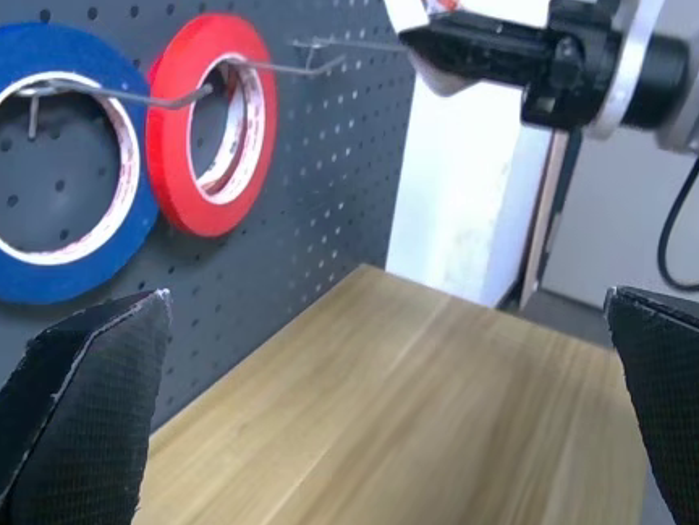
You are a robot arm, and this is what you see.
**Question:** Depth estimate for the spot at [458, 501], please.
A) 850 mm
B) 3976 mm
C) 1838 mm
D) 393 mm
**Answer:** D

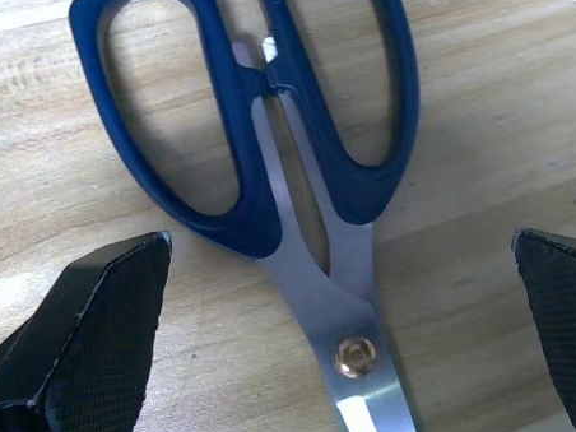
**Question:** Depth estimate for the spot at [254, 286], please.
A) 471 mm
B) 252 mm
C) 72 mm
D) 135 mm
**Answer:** D

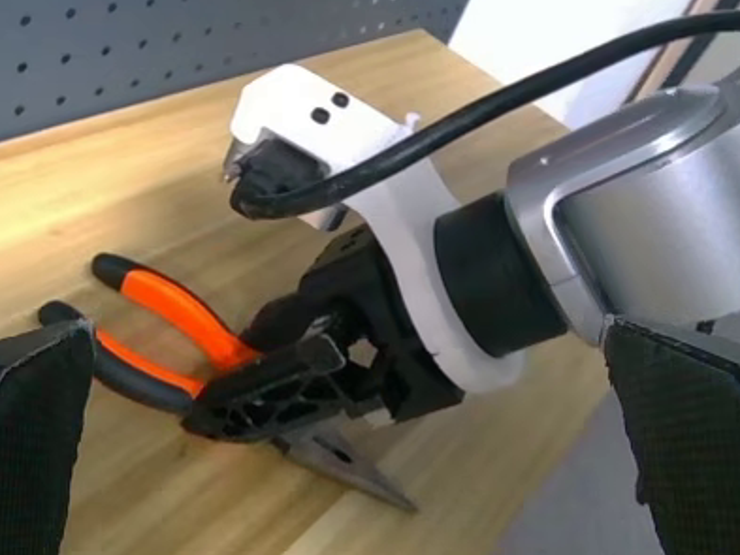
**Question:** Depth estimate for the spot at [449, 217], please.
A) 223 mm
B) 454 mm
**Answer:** A

